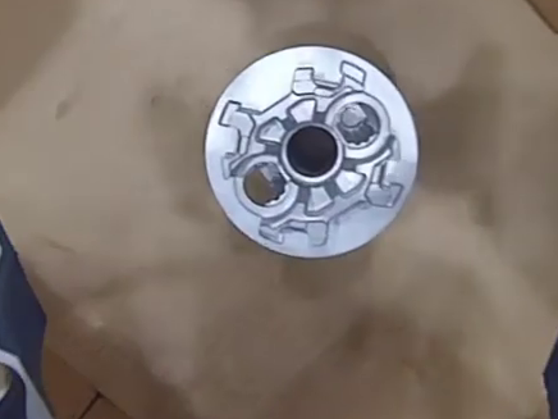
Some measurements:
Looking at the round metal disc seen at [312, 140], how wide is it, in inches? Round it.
2 in
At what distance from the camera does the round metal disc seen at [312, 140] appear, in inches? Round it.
7 in
